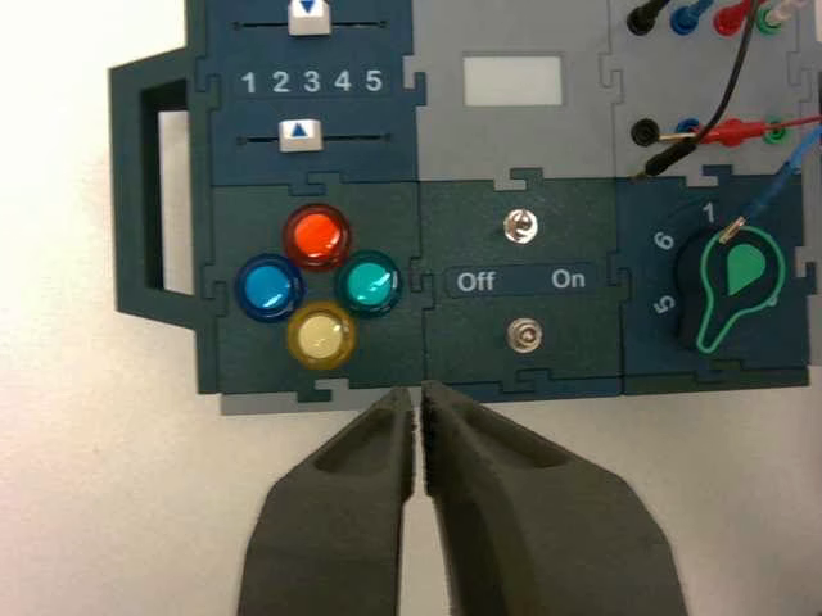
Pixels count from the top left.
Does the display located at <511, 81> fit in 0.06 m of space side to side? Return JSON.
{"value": true}
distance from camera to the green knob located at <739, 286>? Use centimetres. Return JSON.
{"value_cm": 26.2}
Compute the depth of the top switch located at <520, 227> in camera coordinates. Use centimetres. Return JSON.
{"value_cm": 27.7}
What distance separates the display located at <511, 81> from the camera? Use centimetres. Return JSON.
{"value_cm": 27.8}
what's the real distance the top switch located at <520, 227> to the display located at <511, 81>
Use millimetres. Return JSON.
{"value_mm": 74}
